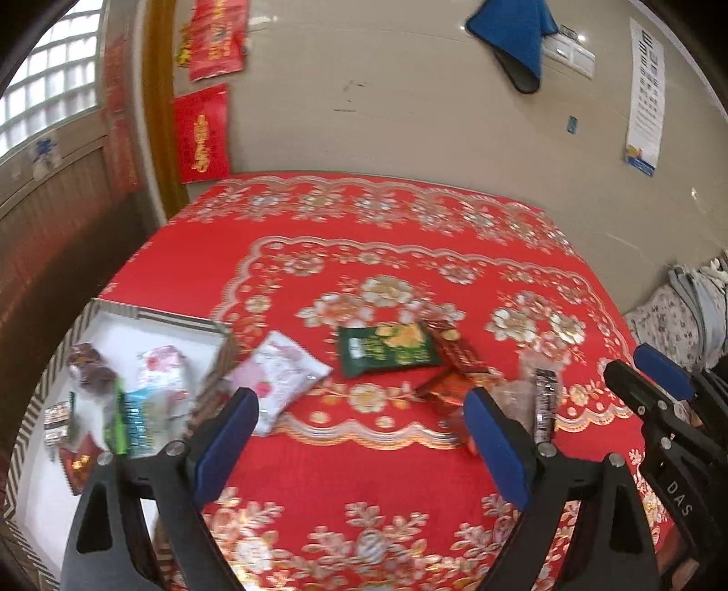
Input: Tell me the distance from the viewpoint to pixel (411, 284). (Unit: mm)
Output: 332 millimeters
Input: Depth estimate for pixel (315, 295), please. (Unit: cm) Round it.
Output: 31 centimeters
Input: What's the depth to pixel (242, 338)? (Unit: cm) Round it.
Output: 26 centimeters
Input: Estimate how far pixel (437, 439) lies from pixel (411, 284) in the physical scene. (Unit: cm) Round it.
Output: 19 centimeters
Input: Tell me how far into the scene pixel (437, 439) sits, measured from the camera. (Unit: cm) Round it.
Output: 20 centimeters
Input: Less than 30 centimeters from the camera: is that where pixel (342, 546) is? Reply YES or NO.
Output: YES
